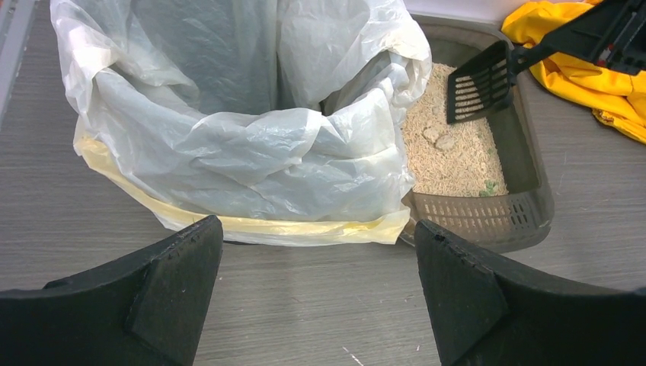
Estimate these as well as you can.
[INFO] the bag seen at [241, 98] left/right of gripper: Left.
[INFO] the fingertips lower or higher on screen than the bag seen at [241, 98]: Lower.
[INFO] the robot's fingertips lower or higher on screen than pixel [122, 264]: Higher.
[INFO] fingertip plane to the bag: 0.24 meters.
